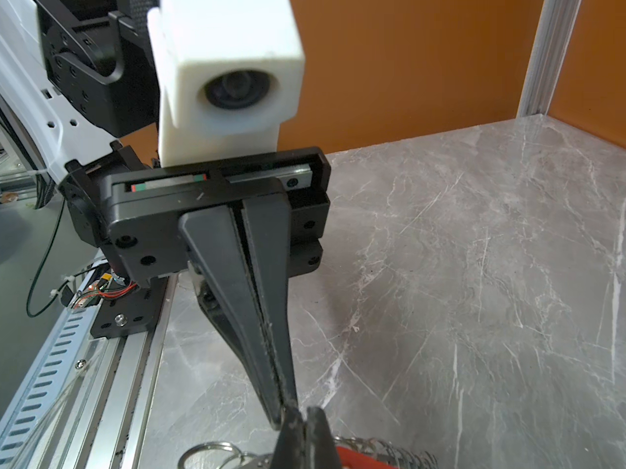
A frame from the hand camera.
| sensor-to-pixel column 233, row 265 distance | 13 cm. |
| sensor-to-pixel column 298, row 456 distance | 7 cm. |
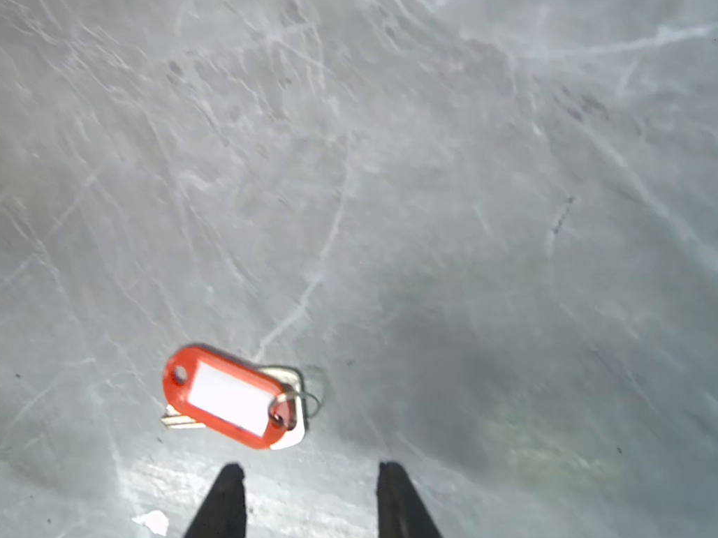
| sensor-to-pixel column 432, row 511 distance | 16 cm. |
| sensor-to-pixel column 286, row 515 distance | 17 cm. |
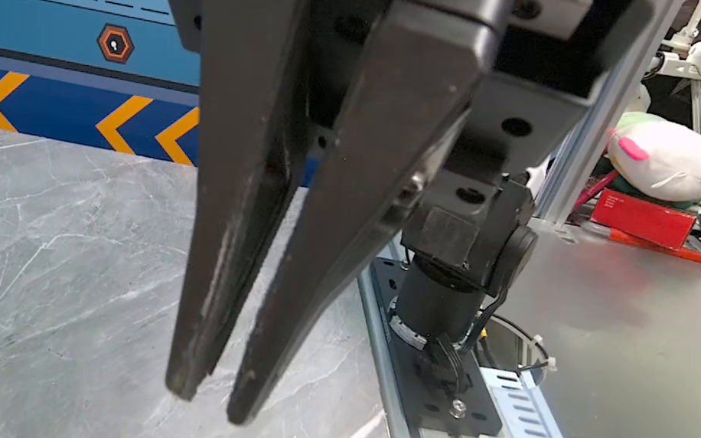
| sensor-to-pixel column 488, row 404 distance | 41 cm. |
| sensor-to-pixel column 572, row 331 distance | 54 cm. |
